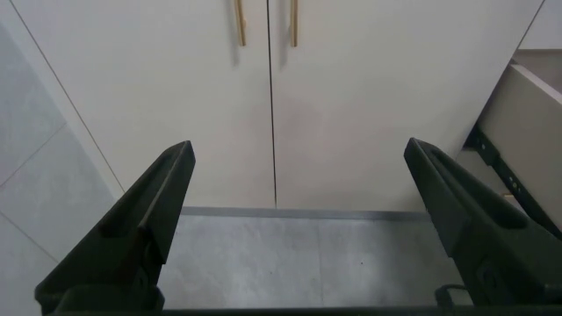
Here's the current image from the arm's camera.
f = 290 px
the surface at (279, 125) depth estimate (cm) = 60.3
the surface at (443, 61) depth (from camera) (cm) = 49.6
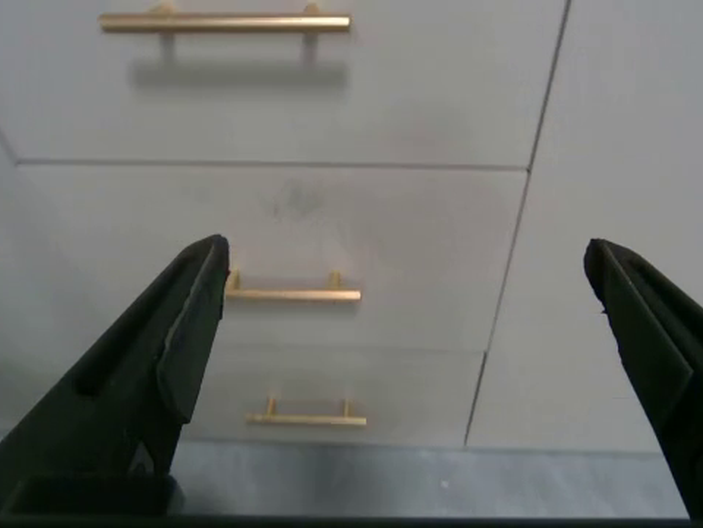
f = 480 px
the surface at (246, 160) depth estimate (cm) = 36.5
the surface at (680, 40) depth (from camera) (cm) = 28.9
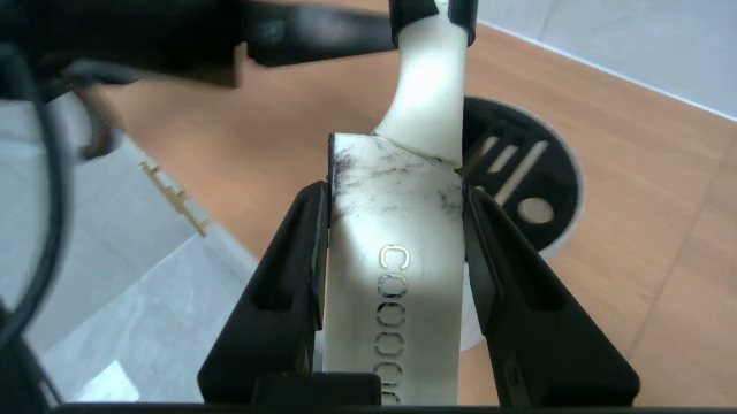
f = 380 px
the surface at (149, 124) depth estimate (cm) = 60.6
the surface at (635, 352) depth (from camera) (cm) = 37.6
